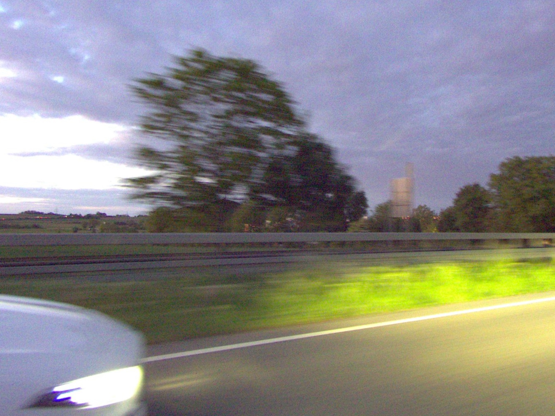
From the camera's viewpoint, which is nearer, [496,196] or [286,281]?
[286,281]

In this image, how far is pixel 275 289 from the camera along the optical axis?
779 centimetres

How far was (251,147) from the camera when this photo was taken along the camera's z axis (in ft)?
81.8

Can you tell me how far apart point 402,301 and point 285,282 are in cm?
204

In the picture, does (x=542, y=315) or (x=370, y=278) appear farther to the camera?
(x=370, y=278)

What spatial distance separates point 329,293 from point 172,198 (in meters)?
14.9

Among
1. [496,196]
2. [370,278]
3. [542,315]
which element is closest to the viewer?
[542,315]

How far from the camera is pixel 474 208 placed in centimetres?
5274

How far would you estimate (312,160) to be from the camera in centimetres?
2274

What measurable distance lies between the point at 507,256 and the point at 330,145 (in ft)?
41.7

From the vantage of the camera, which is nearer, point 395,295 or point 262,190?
point 395,295

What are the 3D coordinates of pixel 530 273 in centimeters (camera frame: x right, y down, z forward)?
(646, 163, 995)

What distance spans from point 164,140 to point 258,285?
1854cm

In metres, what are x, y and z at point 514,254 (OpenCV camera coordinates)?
(7.62, 1.44, 12.55)

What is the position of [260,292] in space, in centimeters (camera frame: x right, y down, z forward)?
(-29, 138, 688)

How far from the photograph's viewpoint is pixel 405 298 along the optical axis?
23.1ft

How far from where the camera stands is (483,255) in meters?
10.8

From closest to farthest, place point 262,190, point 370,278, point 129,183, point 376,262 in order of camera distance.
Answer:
point 370,278
point 376,262
point 129,183
point 262,190

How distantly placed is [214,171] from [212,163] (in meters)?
0.55

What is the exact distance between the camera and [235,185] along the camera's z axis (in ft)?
71.6

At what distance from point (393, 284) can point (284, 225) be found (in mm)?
68130

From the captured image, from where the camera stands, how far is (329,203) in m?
25.4

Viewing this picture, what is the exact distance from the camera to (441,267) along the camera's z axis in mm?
9422
